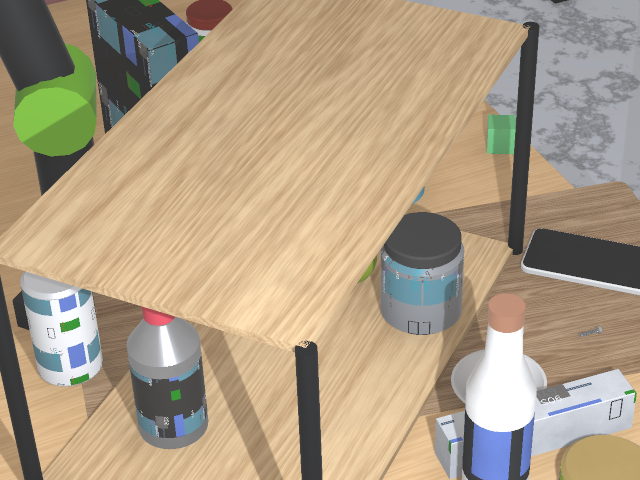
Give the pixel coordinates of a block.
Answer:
[501,134]

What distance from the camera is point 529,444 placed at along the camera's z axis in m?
1.267

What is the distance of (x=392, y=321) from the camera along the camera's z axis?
149.5 centimetres

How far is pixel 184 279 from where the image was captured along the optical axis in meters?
1.144

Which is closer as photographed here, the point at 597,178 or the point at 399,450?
the point at 399,450

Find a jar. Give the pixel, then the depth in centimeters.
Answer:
(422, 274), 144.1 centimeters

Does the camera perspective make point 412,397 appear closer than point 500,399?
No

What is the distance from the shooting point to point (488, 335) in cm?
120.5

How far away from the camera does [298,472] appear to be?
1.352m

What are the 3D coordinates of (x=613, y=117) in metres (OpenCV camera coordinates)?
(0.678, -0.283, 3.368)

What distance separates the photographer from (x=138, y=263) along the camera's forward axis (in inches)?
45.73

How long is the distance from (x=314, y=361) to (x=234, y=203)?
19.9 centimetres

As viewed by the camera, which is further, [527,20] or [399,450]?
[527,20]

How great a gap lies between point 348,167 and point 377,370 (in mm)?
279

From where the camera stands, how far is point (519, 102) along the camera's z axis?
4.883 feet

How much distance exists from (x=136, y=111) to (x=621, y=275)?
1.845 feet

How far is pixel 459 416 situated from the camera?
4.422 ft

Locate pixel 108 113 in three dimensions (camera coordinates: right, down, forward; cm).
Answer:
(-25.3, -15.1, 174.2)

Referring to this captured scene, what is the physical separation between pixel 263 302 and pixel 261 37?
1.317ft
